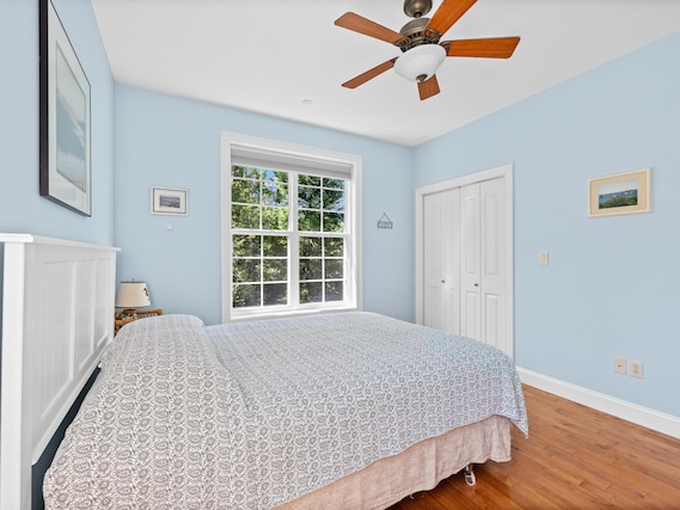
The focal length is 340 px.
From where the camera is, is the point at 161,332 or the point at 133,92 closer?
the point at 161,332

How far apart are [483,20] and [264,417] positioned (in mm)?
2476

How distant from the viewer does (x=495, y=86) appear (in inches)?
113

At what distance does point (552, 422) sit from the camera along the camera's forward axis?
2.37m

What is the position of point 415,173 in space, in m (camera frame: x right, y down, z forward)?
(1.03, -1.10, 4.50)

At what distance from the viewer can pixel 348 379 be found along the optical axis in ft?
4.76

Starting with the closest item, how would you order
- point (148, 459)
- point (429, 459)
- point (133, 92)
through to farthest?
point (148, 459) → point (429, 459) → point (133, 92)

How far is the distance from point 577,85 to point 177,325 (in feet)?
11.4

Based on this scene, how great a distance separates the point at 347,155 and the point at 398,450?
10.8 ft

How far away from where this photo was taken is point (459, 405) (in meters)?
1.62

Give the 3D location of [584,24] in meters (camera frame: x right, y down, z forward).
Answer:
(1.56, -1.47, 2.07)

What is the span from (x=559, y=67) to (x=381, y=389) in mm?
2825

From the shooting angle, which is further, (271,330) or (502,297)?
(502,297)

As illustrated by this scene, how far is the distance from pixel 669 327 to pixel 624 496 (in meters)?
1.25

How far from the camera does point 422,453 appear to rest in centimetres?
155

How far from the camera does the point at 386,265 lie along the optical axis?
433cm

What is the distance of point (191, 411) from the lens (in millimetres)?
1092

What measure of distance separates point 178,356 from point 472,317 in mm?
3211

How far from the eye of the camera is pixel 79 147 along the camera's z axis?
5.56ft

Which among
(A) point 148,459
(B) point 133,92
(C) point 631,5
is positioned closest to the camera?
(A) point 148,459

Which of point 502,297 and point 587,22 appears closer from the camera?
point 587,22

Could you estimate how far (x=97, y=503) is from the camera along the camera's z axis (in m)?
0.93

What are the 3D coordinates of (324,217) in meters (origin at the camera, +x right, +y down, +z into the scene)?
(-0.18, -0.44, 4.05)
